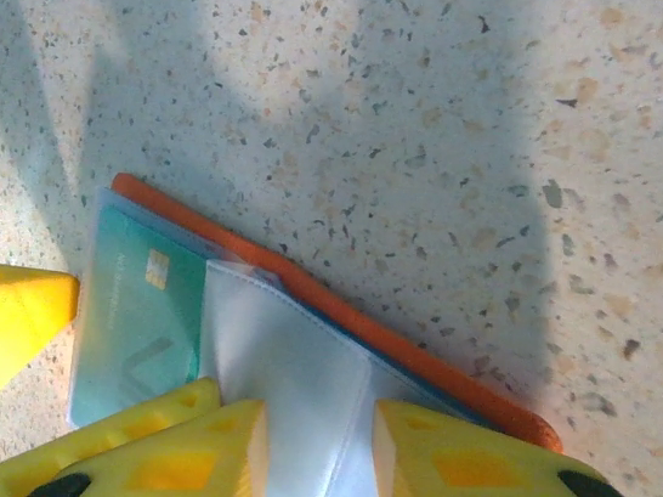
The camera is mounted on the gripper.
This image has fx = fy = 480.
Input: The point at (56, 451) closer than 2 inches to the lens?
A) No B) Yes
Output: A)
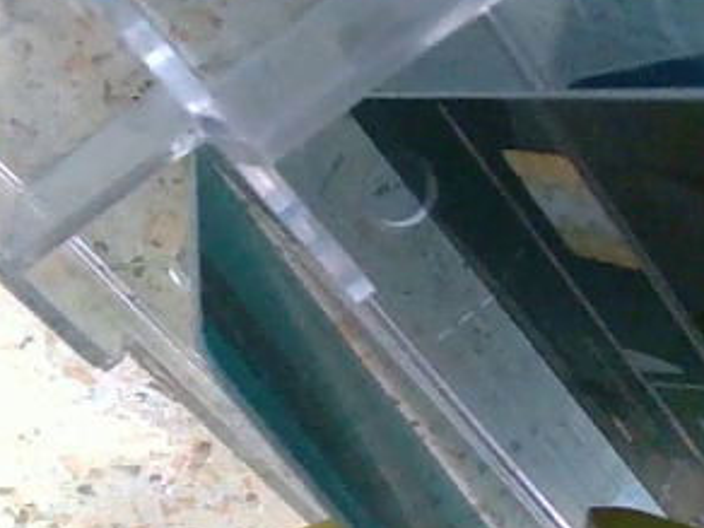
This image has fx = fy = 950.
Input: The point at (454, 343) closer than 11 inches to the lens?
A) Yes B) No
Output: A)
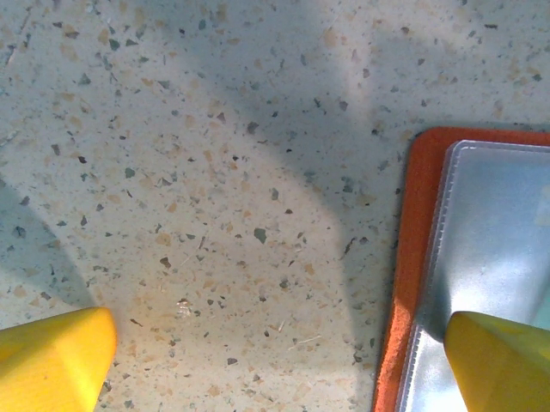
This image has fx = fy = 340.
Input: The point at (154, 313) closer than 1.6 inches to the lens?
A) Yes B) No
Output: B)
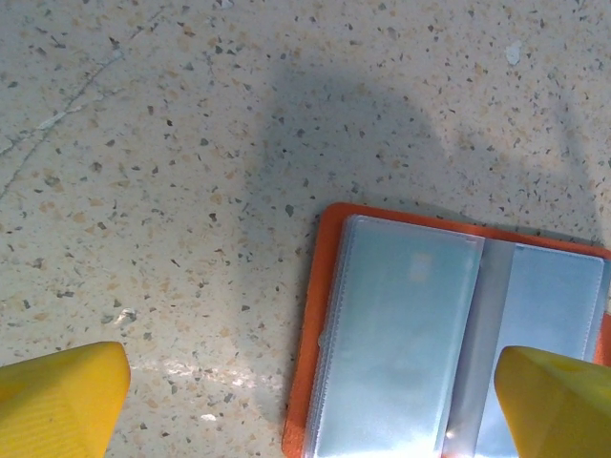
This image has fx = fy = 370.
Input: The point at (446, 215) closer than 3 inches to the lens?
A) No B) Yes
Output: A)
